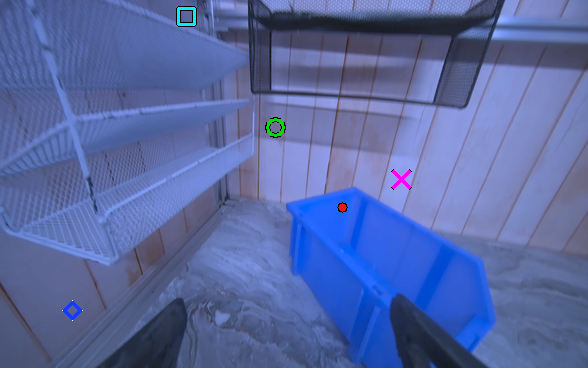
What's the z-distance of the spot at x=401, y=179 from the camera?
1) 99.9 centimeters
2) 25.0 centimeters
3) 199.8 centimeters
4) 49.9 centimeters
4)
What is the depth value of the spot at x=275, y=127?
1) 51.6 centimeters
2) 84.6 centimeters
1)
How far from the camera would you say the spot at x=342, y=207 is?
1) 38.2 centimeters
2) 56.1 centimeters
1)
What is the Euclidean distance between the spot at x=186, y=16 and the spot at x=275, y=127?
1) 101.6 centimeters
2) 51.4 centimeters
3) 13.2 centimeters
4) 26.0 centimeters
4)
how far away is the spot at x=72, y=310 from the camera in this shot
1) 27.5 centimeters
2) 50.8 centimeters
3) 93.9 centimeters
1)
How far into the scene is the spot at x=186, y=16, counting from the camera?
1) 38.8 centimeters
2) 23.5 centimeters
1)
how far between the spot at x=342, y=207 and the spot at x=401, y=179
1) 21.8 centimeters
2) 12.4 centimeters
1)
